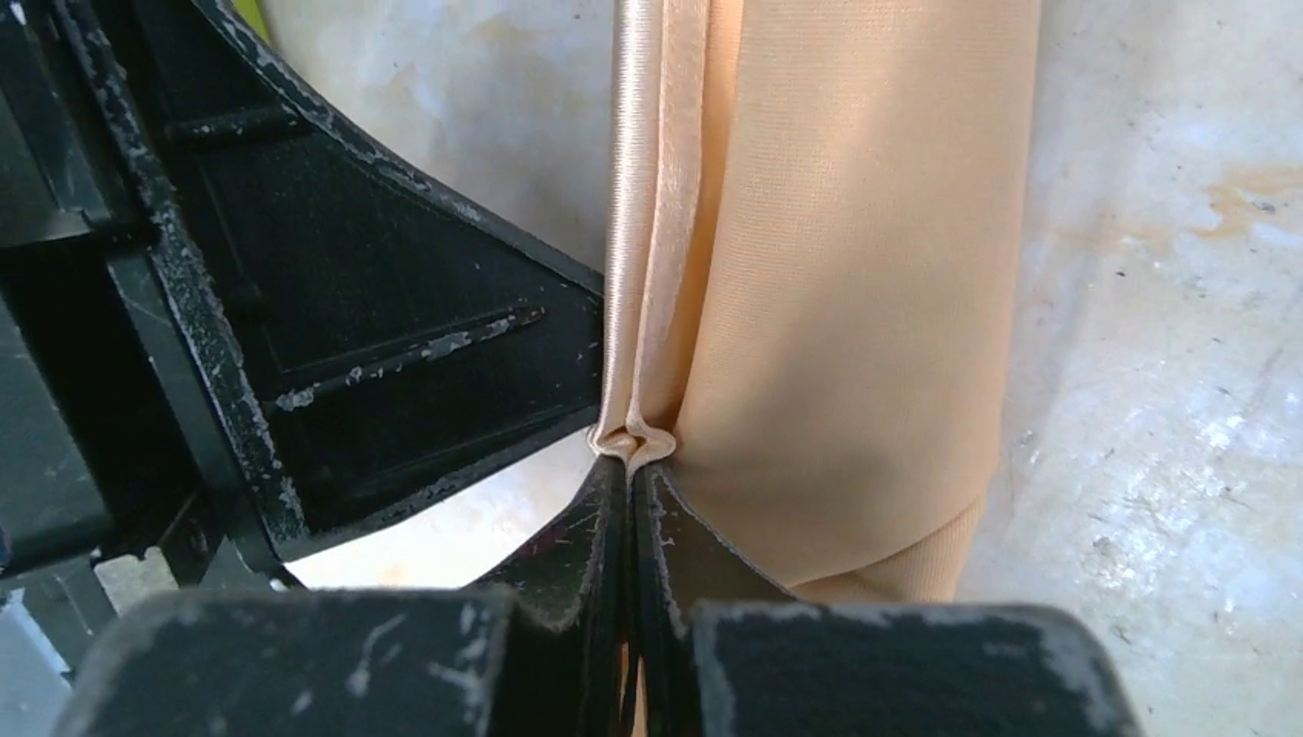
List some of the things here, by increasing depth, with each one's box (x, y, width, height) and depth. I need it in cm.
- black plastic part: [0, 0, 131, 249], 7.5 cm
- black plastic part: [0, 295, 111, 279], 7.6 cm
- black plastic part: [0, 246, 198, 308], 8.1 cm
- black plastic part: [54, 0, 547, 568], 10.1 cm

